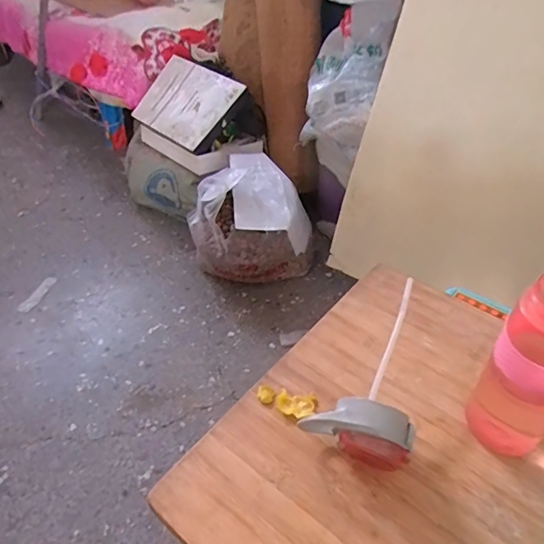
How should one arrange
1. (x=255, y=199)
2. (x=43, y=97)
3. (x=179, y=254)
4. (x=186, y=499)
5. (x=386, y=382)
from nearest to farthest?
(x=186, y=499) → (x=386, y=382) → (x=255, y=199) → (x=179, y=254) → (x=43, y=97)

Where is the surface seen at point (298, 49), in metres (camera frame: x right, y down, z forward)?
(0.079, -0.665, 1.431)

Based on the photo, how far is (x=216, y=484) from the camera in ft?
1.476

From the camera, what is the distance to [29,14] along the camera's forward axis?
221.1 cm

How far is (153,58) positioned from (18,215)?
718 mm

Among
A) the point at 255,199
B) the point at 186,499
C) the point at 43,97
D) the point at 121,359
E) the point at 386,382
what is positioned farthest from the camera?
the point at 43,97

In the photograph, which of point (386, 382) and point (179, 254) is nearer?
point (386, 382)

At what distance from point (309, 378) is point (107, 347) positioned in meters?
0.731

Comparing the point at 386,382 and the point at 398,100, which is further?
the point at 398,100

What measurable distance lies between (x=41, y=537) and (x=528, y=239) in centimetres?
112.5

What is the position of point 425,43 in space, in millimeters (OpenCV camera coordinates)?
(359, -535, 1117)

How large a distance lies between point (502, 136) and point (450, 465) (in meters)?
0.849

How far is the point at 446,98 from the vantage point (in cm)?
110.7

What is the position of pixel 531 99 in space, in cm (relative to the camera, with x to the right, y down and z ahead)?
(56.6, -37.6, 104.2)

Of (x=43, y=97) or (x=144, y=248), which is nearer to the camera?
(x=144, y=248)

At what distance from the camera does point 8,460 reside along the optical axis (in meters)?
0.935

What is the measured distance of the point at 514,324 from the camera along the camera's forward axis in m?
0.425

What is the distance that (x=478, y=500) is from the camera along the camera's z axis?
44.3cm

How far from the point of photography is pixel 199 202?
49.12 inches

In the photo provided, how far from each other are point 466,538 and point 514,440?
0.110 meters

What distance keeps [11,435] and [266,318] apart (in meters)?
0.606

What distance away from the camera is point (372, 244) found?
1210mm

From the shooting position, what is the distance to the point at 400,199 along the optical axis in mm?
1169
